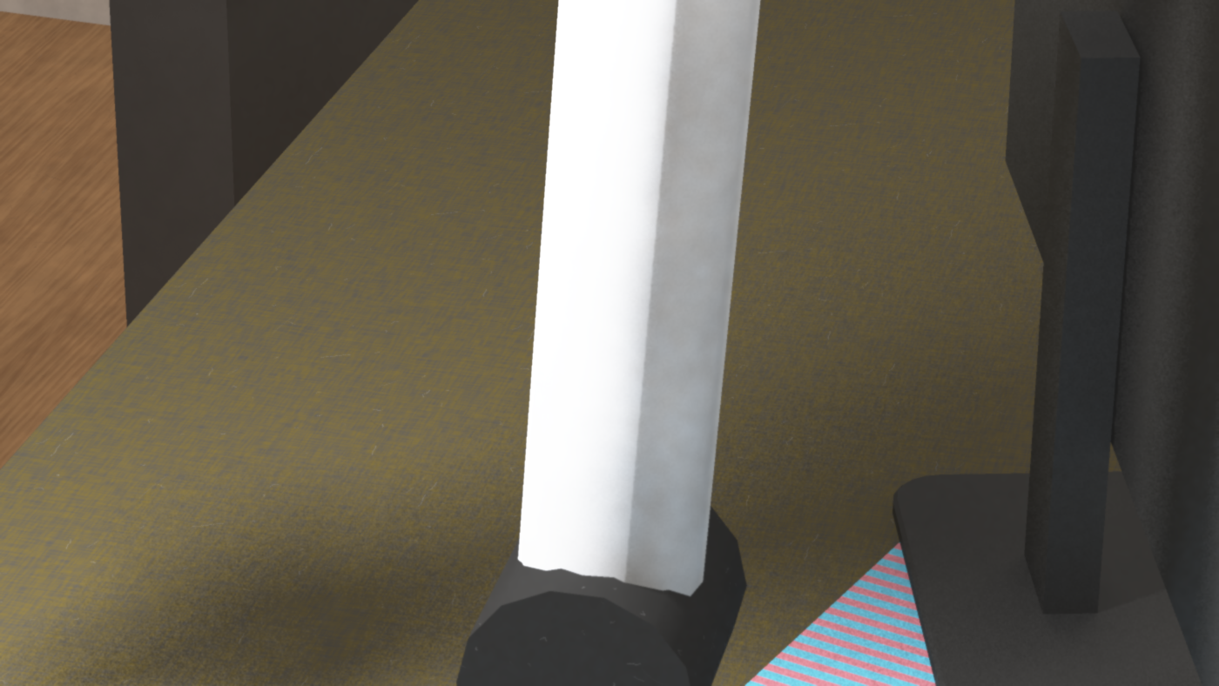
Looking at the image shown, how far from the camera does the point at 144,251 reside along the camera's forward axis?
97.30 inches

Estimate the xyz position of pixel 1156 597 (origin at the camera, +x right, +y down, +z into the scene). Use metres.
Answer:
(0.250, 0.116, 1.686)

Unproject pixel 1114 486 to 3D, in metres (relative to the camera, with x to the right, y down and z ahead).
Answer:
(0.244, 0.069, 1.782)

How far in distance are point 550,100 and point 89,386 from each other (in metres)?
0.455

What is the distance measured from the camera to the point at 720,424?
6.107ft

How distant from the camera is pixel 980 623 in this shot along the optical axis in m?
1.663

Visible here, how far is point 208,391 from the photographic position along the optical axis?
1890 millimetres

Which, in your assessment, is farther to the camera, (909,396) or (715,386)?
(909,396)

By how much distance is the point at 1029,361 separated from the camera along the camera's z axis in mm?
1928

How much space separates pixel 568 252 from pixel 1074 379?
0.378m

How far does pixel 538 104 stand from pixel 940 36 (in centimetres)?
28.0

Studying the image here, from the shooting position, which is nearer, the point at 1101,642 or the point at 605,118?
the point at 605,118

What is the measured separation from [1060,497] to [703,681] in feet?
1.059

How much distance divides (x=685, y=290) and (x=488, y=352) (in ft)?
2.054

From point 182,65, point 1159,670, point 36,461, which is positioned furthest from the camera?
point 182,65

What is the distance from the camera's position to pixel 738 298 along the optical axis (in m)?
1.995

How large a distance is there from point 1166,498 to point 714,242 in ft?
0.981

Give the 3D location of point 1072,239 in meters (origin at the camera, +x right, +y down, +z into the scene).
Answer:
(0.199, -0.044, 1.590)

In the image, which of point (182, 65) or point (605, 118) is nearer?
point (605, 118)

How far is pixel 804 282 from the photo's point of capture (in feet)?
6.608

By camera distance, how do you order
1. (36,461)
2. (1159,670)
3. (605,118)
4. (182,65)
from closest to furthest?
1. (605,118)
2. (1159,670)
3. (36,461)
4. (182,65)

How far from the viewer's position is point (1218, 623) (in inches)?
56.06

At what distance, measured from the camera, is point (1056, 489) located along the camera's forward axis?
1.644 metres
